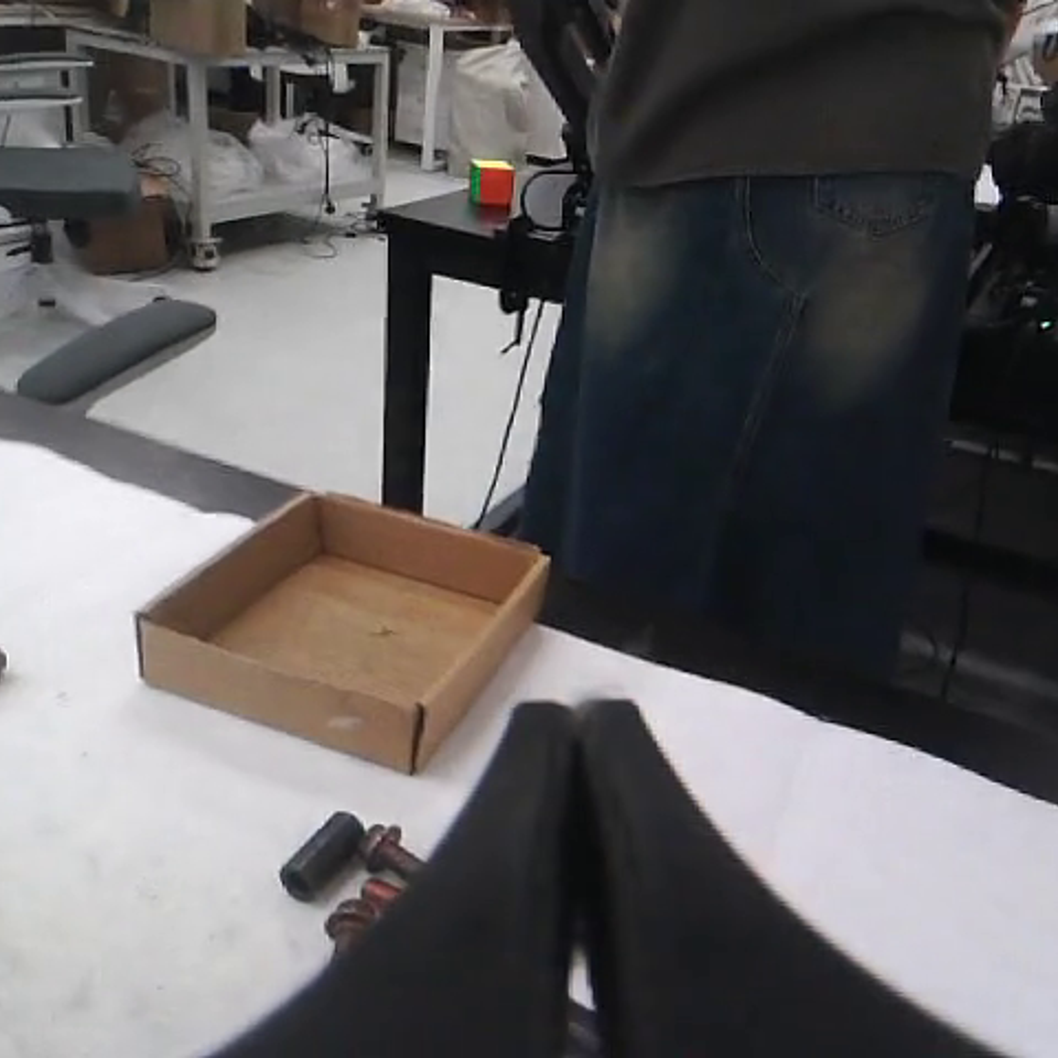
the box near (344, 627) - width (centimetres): 16.1
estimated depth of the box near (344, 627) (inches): 23.0
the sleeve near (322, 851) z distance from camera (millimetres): 424
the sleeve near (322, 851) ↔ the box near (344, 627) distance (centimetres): 17.4
